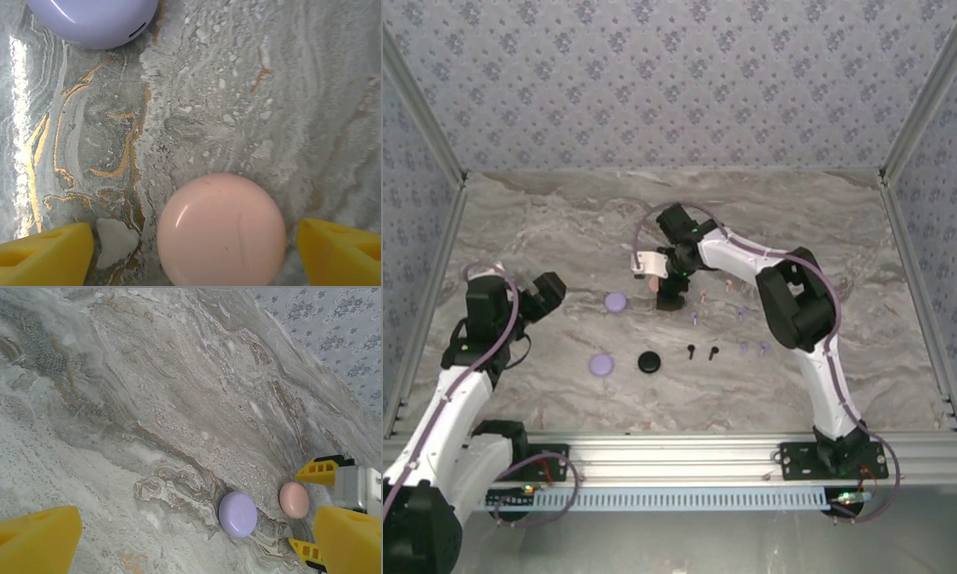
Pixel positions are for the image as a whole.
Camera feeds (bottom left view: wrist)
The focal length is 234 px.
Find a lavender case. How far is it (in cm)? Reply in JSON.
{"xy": [238, 513], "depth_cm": 25.3}
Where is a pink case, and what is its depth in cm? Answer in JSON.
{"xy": [295, 499], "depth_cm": 32.5}
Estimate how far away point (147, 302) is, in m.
0.30
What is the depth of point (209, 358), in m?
0.33
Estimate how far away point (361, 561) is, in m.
0.07
